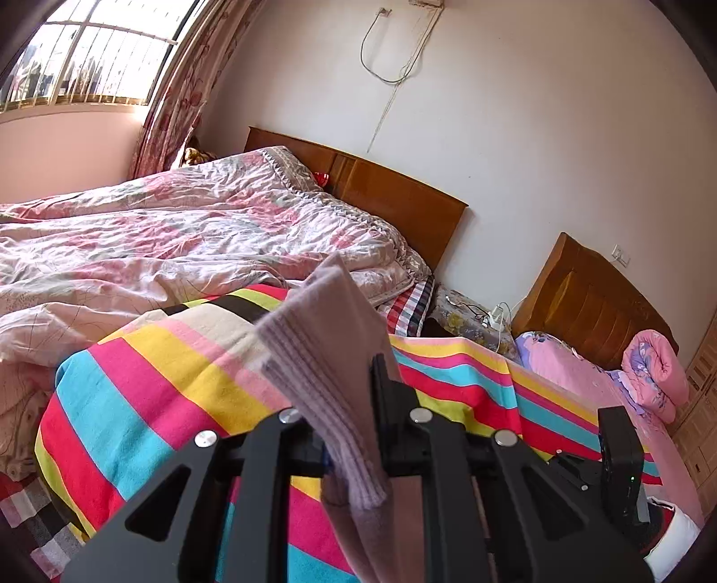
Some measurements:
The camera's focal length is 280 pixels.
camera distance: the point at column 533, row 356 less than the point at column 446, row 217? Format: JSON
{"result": true}
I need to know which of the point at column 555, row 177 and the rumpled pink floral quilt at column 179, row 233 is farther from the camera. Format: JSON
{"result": "point at column 555, row 177"}
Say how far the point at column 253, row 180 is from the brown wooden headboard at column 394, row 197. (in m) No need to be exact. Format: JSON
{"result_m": 0.8}
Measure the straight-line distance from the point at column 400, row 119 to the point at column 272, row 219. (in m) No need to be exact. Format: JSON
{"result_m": 1.0}
